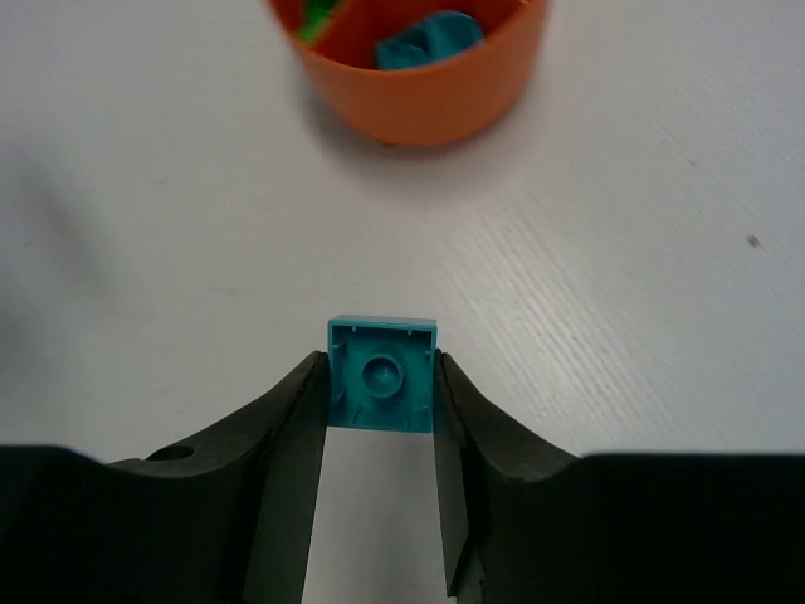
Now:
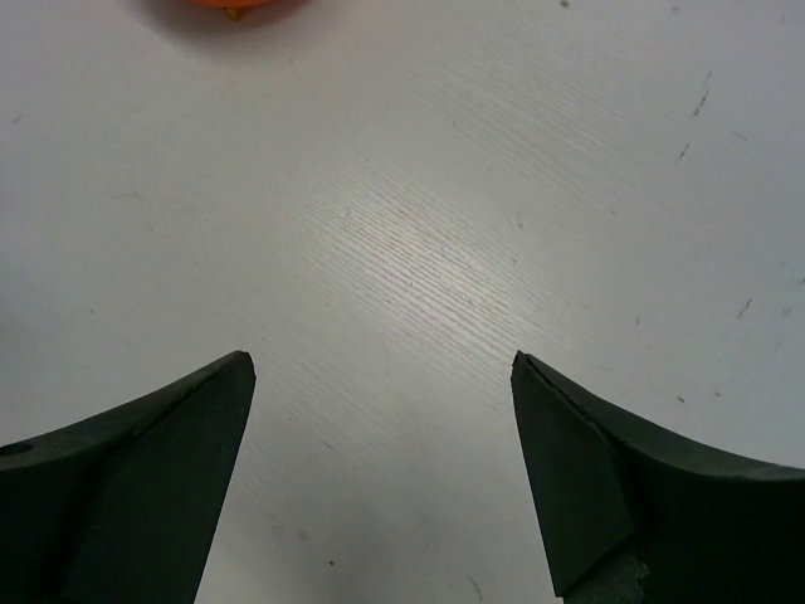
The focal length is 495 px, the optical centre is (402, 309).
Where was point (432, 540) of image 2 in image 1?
out of view
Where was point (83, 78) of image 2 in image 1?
[227, 162]
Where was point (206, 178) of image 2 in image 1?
[303, 303]
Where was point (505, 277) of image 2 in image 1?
hidden
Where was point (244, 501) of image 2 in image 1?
out of view
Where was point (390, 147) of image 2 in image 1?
[494, 340]
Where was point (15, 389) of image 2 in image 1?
[76, 439]
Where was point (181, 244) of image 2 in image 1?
[258, 362]
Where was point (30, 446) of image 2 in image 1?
on the gripper
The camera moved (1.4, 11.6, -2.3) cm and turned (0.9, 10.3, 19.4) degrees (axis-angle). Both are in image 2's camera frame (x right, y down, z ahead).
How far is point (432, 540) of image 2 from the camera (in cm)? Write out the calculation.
Match in image 1: out of view, so can't triangulate
Estimated depth ≈ 28.2 cm
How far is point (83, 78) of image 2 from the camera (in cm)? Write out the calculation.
Match in image 1: (227, 162)
Lens distortion: small
With the camera's turn undone = (227, 162) rotated by (-0.9, -10.3, -19.4) degrees = (78, 245)
Shift in y = 245 - 78 = 167 px
Pixels from centre = 245 - 309 = -64 px
Depth = (focal length × move down - pixels from centre × move ahead) / shift = (495 × 11.6 - (-64) × (-2.3)) / 167 = (5742 - 147.2) / 167 = 5594.8 / 167 = 33.5 cm
